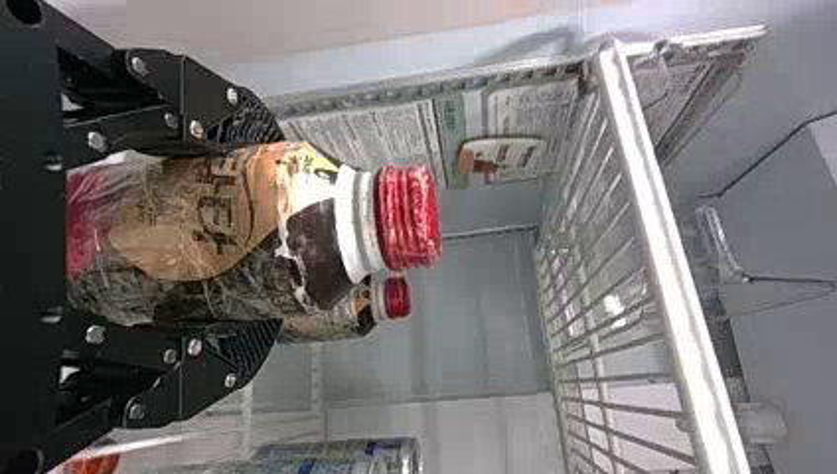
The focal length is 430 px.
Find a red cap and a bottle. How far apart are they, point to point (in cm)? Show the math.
Red cap: pixel (405, 202), depth ≈ 12.8 cm
Bottle: pixel (239, 236), depth ≈ 12.9 cm
Offset in the image plane ≈ 5.1 cm
Depth offset = 12.9 − 12.8 = 0.1 cm
Distance = √(offset in the image plane² + depth offset²) = √(5.1² + 0.1²) = 5.1 cm
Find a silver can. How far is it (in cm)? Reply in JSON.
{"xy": [395, 449], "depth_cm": 33.2}
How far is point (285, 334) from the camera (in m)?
0.380
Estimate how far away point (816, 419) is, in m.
0.363
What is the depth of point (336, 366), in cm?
53.2
